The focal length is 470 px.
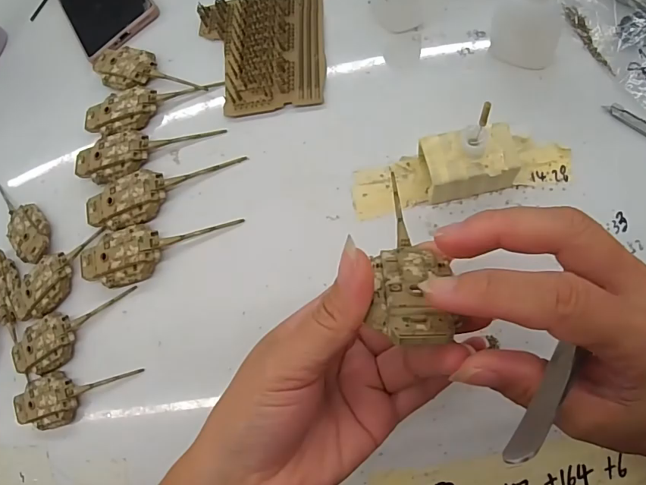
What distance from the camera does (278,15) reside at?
327 millimetres

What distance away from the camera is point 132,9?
35.7 cm

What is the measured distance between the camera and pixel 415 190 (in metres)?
0.277

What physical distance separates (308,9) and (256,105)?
96mm

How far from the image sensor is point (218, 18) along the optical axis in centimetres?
33.3

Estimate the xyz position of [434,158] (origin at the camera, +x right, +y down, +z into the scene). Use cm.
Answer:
(6.1, -4.7, 24.7)

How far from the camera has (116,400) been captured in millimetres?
280

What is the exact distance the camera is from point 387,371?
19.2 cm

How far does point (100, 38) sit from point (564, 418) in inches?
17.19

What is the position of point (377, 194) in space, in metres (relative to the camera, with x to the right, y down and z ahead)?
(0.033, -0.029, 0.281)

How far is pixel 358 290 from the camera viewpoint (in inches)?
6.31

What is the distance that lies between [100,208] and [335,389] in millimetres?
214

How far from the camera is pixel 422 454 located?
0.776 ft

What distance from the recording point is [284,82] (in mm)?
308

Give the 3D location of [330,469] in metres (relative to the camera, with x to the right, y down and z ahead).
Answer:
(0.003, 0.090, 0.171)

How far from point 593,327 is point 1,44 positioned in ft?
1.925
